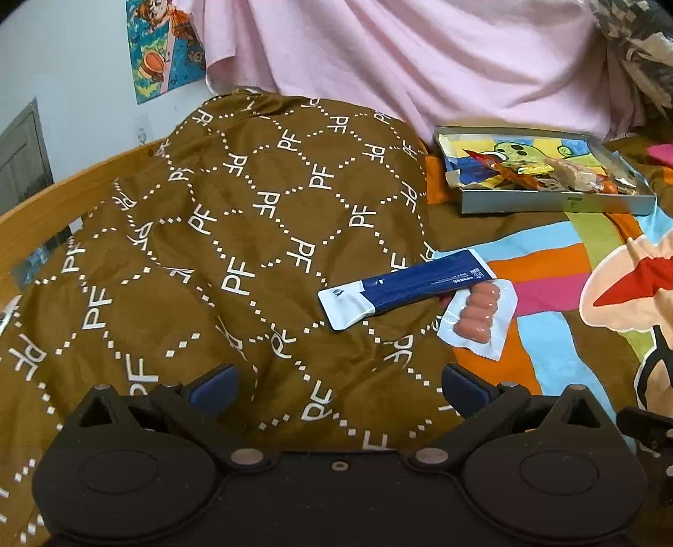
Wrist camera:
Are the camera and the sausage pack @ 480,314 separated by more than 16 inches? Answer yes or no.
No.
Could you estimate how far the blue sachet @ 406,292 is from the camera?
10.9 inches.
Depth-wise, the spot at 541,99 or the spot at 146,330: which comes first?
The spot at 146,330.
